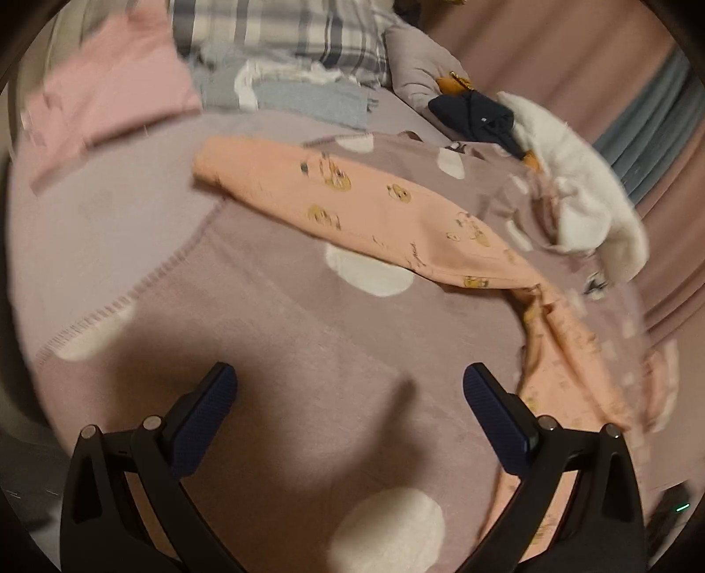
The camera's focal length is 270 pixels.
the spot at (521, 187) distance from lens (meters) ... 0.418
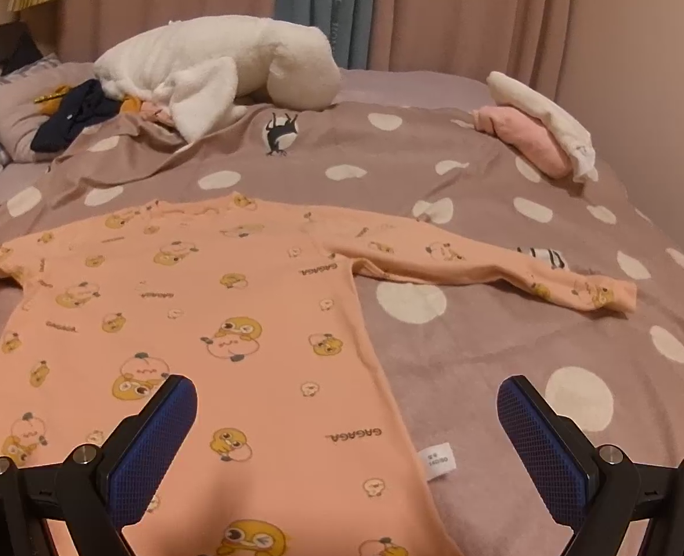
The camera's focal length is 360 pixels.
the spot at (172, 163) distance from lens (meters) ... 0.524
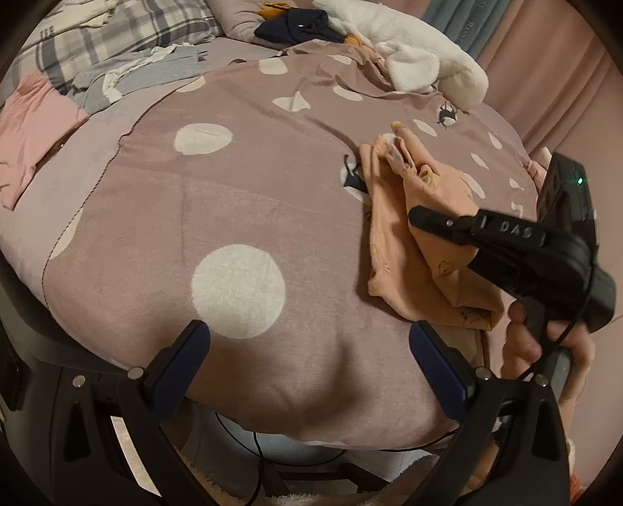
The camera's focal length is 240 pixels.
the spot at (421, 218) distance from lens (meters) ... 0.174
